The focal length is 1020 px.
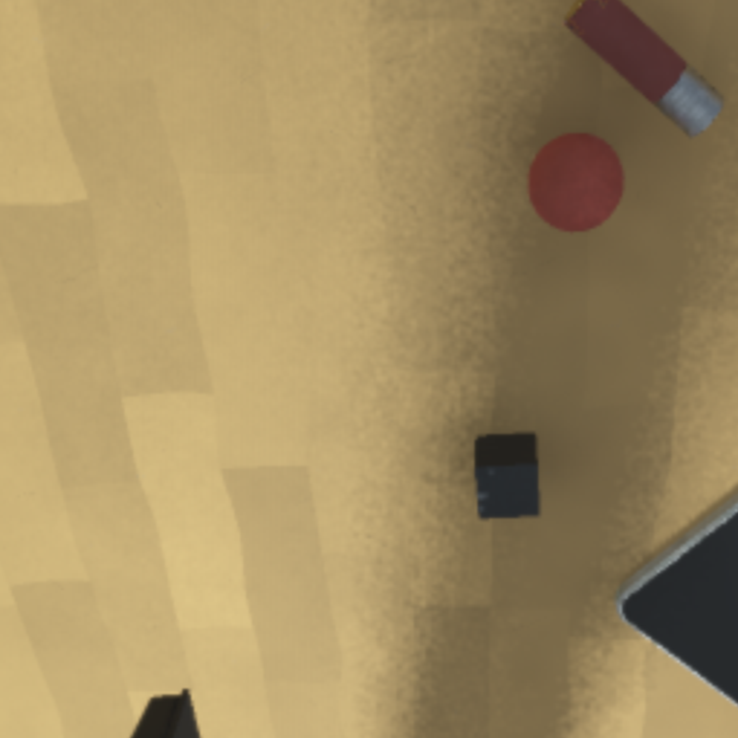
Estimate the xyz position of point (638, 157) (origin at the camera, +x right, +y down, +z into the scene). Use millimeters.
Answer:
(83, -64, 316)

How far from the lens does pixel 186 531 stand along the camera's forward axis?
1.306 feet

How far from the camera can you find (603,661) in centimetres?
40.6

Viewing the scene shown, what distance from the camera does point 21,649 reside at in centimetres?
43.6

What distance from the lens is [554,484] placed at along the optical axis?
0.371 metres

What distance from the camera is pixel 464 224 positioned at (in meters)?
0.331

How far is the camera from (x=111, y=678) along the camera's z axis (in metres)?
0.438

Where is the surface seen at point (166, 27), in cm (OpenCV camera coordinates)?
(-5.8, -9.8, 31.6)

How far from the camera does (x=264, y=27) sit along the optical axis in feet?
1.025

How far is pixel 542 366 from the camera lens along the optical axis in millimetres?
350
